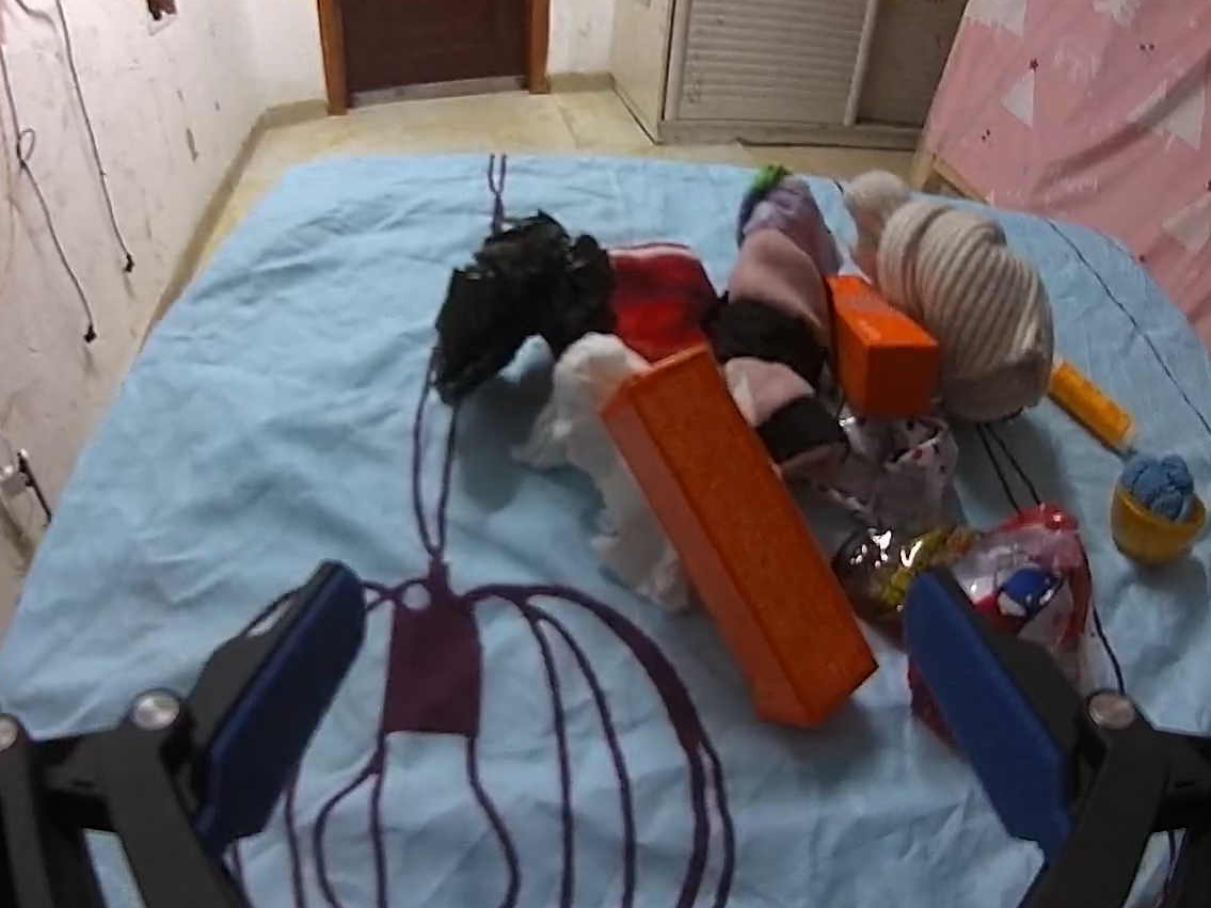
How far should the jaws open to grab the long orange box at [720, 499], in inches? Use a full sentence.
Width-wise, the long orange box at [720, 499] comes in at 1.1 in.

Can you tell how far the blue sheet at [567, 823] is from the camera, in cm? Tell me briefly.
The depth of the blue sheet at [567, 823] is 12.7 cm.

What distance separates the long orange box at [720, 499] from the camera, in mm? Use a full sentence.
The depth of the long orange box at [720, 499] is 142 mm.

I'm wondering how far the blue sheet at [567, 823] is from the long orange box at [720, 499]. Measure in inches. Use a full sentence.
The 3D distance between the long orange box at [720, 499] and the blue sheet at [567, 823] comes to 3.3 in.

